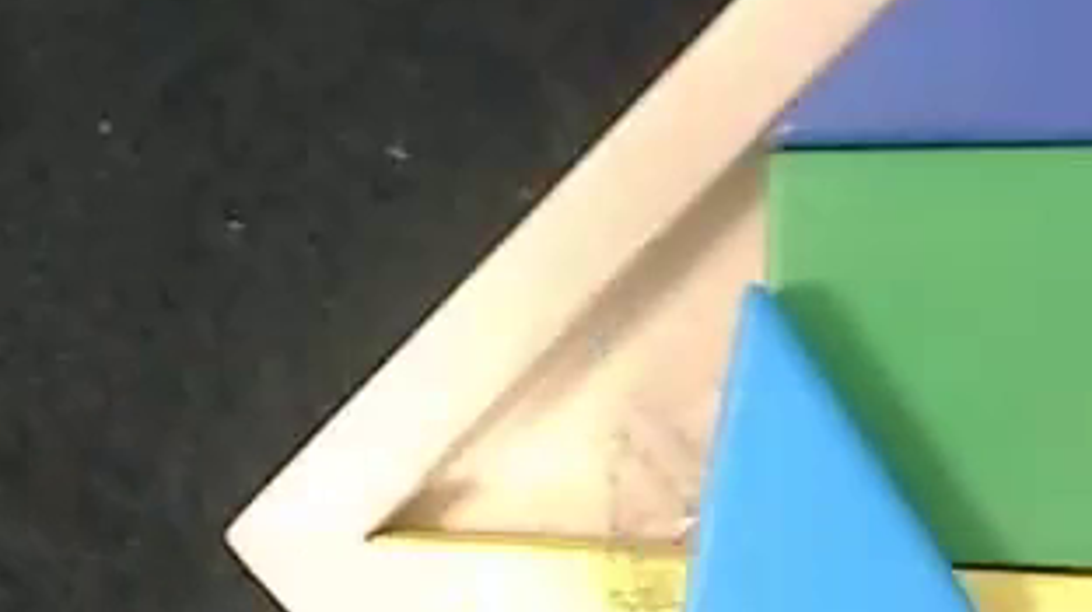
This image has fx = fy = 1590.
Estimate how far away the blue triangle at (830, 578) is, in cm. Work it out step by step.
Actual size ≈ 2.4 cm
Edge pixels: (691, 555), (967, 601)
Apparent size = √((967 - 691)² + (601 - 555)²) = 280 px
Depth = focal length · actual size / apparent size = 1590 · 2.4 / 280 = 13.6 cm
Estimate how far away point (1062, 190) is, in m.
0.135
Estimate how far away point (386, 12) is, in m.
0.152
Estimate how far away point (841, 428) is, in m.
0.134
